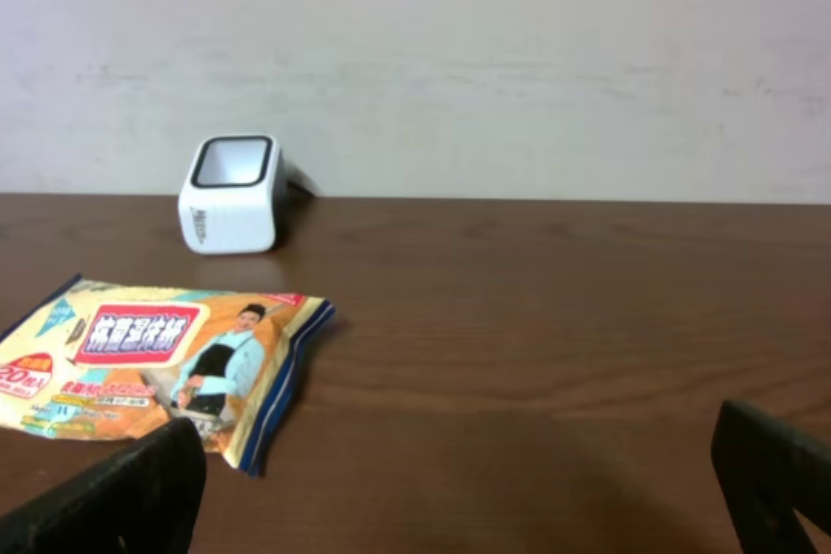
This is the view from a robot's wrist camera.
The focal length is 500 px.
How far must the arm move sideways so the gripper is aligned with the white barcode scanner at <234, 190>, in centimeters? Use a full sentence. The off-center distance of the white barcode scanner at <234, 190> from the gripper centerline is 20.3 centimeters to the left.
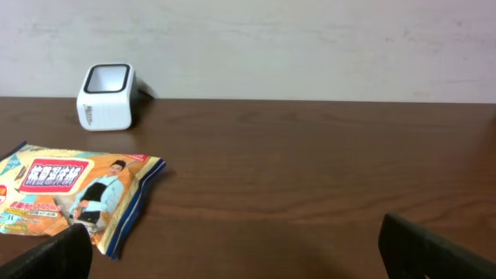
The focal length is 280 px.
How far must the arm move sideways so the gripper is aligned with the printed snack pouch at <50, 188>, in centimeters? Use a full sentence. The off-center distance of the printed snack pouch at <50, 188> from the gripper centerline is 19.8 centimeters to the left.
